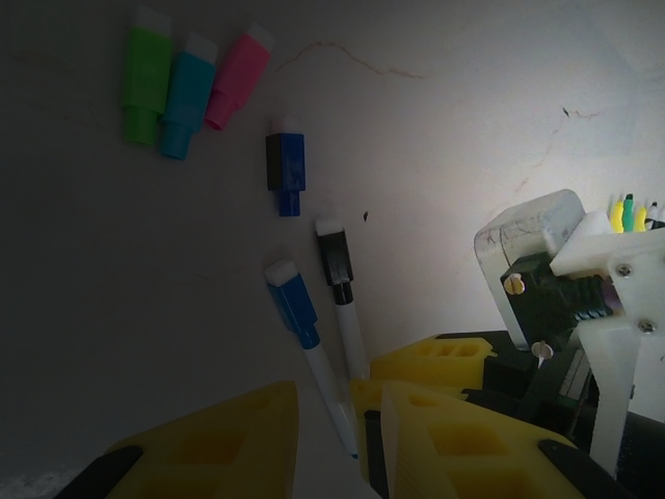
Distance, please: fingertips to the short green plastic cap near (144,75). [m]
The distance from the fingertips to the short green plastic cap near (144,75) is 0.114 m.
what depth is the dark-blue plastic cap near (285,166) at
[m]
Judging by eye, the dark-blue plastic cap near (285,166) is 0.160 m from the camera.
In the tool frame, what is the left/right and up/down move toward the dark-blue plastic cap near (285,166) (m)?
Relative to where the gripper currently aims, the dark-blue plastic cap near (285,166) lies 0.021 m left and 0.032 m up.
